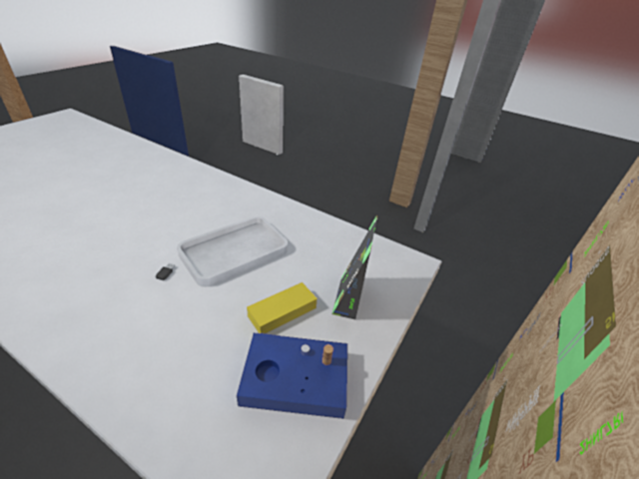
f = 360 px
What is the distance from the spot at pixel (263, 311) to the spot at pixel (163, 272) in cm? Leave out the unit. 19.6
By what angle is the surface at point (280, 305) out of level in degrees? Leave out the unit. 0
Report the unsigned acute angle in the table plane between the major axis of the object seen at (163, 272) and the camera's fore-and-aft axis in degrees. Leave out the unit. 13
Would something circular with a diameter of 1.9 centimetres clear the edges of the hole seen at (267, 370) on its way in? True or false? True
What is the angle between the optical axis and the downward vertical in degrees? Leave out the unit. 51
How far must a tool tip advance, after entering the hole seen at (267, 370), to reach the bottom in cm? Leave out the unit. 1.3
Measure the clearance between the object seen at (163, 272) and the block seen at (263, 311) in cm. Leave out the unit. 16.1
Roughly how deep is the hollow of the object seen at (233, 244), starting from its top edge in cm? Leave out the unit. 1.3
